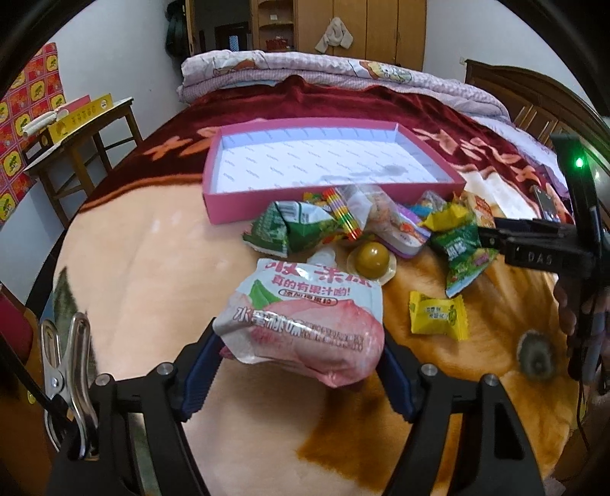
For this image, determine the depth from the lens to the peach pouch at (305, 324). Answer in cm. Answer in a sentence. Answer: Looking through the camera, the peach pouch at (305, 324) is about 8.7 cm away.
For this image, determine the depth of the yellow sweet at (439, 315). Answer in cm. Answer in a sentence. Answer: Looking through the camera, the yellow sweet at (439, 315) is about 12.6 cm away.
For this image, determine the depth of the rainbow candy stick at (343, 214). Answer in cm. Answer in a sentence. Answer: Looking through the camera, the rainbow candy stick at (343, 214) is about 16.3 cm away.
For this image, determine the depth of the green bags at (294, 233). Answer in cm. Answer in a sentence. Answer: Looking through the camera, the green bags at (294, 233) is about 15.1 cm away.
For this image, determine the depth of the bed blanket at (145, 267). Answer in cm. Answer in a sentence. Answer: Looking through the camera, the bed blanket at (145, 267) is about 17.1 cm away.
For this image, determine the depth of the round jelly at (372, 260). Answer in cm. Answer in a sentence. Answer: Looking through the camera, the round jelly at (372, 260) is about 15.7 cm away.
